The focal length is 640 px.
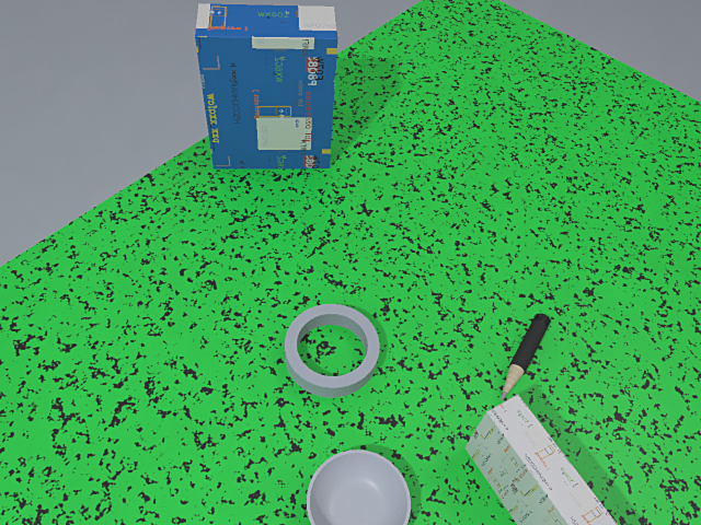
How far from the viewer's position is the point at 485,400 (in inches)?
27.01

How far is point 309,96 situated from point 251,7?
11.8 cm

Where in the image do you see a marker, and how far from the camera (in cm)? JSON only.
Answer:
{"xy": [526, 351], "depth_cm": 70.4}

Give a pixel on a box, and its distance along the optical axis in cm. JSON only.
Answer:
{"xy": [267, 84], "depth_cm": 75.2}

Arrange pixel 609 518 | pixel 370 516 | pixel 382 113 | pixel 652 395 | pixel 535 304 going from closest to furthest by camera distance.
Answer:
pixel 609 518
pixel 370 516
pixel 652 395
pixel 535 304
pixel 382 113

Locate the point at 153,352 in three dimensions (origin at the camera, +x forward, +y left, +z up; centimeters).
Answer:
(69.1, 21.1, -9.7)

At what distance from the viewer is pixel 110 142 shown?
6.657 ft

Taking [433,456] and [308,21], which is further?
[308,21]

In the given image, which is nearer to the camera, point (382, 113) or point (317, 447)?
point (317, 447)

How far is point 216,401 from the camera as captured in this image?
2.177 feet

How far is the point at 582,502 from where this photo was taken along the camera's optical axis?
537 mm

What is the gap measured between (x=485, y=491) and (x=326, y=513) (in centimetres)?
15.7

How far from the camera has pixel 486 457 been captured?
616mm

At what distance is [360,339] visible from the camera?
2.354 feet

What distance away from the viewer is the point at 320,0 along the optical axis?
8.471 feet

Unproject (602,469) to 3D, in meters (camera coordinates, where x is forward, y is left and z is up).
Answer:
(0.650, -0.255, -0.210)

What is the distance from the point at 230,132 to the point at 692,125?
697 mm

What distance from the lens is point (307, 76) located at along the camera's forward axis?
2.448ft

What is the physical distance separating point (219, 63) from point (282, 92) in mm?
80
